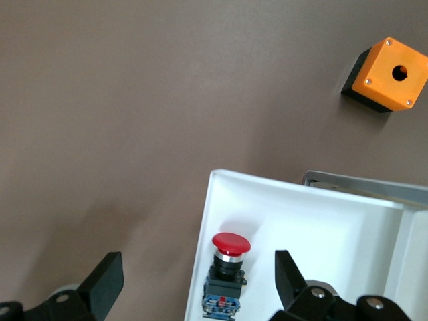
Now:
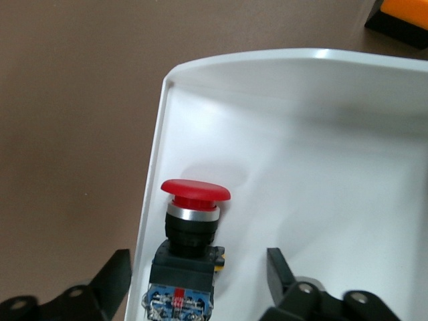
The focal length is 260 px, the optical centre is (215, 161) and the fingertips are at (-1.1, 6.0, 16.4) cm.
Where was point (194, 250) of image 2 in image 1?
[229, 276]
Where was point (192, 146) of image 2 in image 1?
[225, 212]
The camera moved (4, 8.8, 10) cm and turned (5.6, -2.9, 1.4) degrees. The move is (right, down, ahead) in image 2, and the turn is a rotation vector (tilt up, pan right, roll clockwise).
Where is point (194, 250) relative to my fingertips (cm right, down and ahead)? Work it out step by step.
Match in image 1: (229, 276)
Lens distortion: small
Without the rotation = (229, 276) rotated by (-5.6, 2.9, -1.4) degrees = (247, 308)
Shift in y = 308 − 250 = 58 px
Pixels from centre = 308 − 161 = 147 px
Depth = (focal length × move down − pixels from centre × move ahead) / shift = (260 × 8.8 − 147 × 10) / 58 = (2288 − 1470) / 58 = 818 / 58 = 14.1 cm
Right of the camera = (x − centre x) × depth / focal length = (194 − 215) × 14.1 / 260 = -1.1 cm
Down from the camera = (y − centre y) × depth / focal length = (250 − 161) × 14.1 / 260 = 4.8 cm
From the fingertips = (right, down, depth) − fingertips = (-1.1, 4.8, 14.1) − (-1.1, 6.0, 16.4) = (0.0, -1.2, -2.3) cm
Between the fingers? maybe
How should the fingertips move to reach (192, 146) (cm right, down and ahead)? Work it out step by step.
Match in image 1: (225, 212)
Lens distortion: small
Without the rotation = (225, 212) rotated by (-5.6, 2.9, -1.4) degrees = (240, 239)
Shift in y = 239 − 146 = 93 px
Pixels from centre = 239 − 161 = 78 px
Depth = (focal length × move down − pixels from centre × move ahead) / shift = (260 × 8.8 − 78 × 10) / 93 = (2288 − 780) / 93 = 1508 / 93 = 16.2 cm
Right of the camera = (x − centre x) × depth / focal length = (192 − 215) × 16.2 / 260 = -1.4 cm
Down from the camera = (y − centre y) × depth / focal length = (146 − 161) × 16.2 / 260 = -0.9 cm
From the fingertips = (right, down, depth) − fingertips = (-1.4, -0.9, 16.2) − (-1.1, 6.0, 16.4) = (-0.3, -6.9, -0.2) cm
Between the fingers? no
